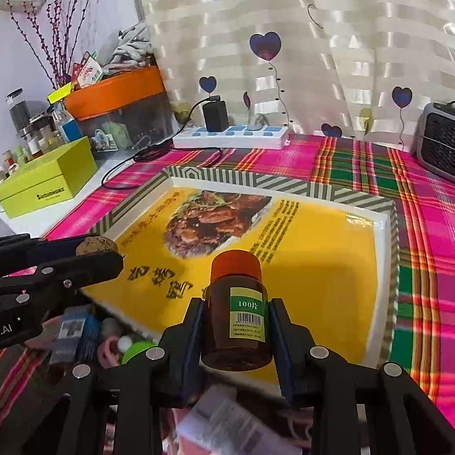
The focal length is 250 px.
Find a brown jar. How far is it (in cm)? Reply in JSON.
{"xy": [236, 325], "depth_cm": 9.5}
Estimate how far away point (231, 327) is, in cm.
9.5
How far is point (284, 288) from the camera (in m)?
0.210
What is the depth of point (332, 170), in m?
0.367
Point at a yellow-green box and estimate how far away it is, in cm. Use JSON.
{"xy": [53, 177], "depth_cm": 40.9}
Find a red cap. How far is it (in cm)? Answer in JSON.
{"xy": [232, 261], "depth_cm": 12.3}
